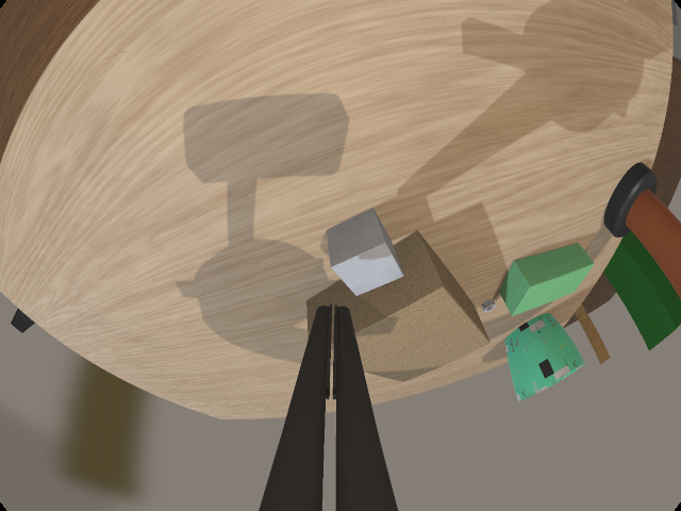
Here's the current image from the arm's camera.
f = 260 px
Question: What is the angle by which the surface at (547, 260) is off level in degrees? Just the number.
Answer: 90

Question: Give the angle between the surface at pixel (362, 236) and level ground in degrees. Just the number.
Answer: 90

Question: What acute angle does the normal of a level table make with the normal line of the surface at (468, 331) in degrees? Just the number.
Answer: 0

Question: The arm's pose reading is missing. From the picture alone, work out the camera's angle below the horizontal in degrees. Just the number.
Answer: 44

